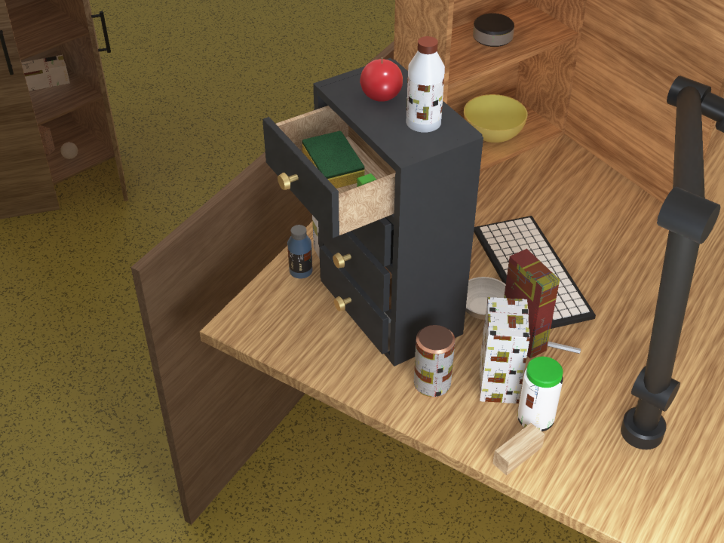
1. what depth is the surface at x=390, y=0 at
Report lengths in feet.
14.1
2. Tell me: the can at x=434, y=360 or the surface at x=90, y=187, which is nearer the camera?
can at x=434, y=360
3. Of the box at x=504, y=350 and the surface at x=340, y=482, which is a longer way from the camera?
surface at x=340, y=482
